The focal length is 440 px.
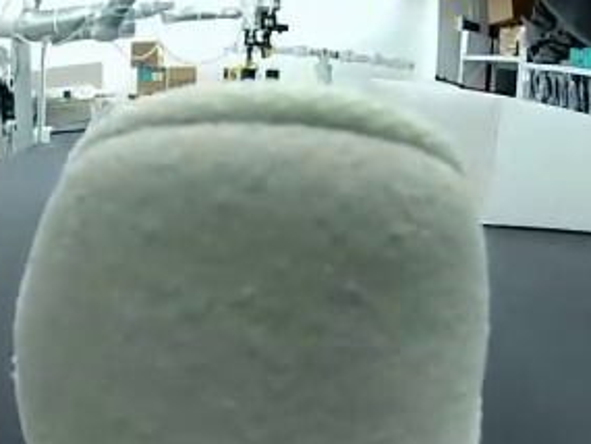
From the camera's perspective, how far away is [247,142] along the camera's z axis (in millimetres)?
52

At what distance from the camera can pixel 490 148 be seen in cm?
42.8

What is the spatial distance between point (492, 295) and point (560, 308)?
60mm

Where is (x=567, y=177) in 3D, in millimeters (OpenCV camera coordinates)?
(326, -66, 449)

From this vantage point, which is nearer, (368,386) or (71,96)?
(368,386)

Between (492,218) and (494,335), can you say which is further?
(492,218)

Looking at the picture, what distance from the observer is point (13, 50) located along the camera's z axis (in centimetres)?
161.2

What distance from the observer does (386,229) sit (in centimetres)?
5.2

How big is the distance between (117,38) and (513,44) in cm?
393.0

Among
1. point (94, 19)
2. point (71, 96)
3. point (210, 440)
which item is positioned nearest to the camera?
point (210, 440)

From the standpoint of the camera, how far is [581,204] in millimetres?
469

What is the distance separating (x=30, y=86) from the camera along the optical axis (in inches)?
70.21

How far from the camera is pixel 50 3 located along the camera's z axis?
5.020ft

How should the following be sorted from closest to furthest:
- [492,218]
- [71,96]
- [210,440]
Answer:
[210,440] < [492,218] < [71,96]

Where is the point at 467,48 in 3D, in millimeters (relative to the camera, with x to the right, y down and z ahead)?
(1990, -2015, 4446)

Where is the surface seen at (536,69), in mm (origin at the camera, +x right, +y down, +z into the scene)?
(2191, -1441, 3354)

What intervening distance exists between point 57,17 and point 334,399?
196.9cm

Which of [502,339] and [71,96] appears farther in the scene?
[71,96]

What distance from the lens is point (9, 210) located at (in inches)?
15.41

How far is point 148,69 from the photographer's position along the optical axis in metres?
3.955

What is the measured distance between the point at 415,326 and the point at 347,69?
4243 mm

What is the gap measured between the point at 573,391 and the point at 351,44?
182.92 inches

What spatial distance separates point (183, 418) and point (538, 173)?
0.494 m
